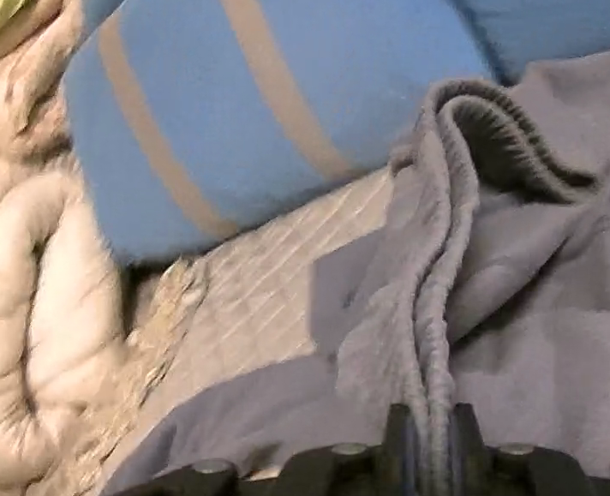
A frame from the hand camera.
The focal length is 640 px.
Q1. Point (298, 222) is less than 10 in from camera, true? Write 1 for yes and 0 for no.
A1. 0

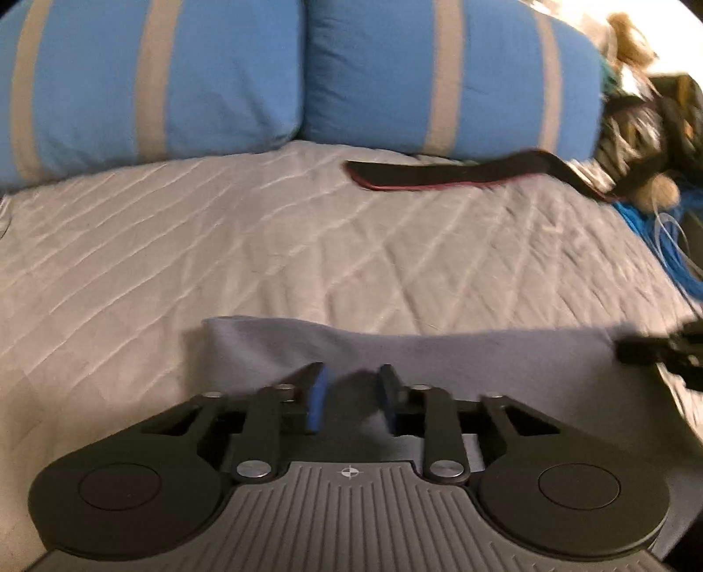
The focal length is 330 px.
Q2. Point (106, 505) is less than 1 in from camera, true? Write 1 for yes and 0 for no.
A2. 0

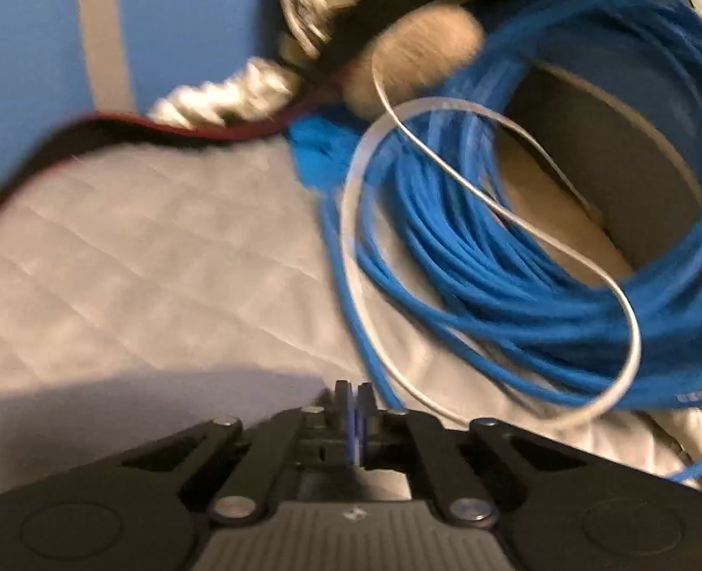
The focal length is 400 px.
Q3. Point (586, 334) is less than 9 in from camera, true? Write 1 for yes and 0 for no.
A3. 1

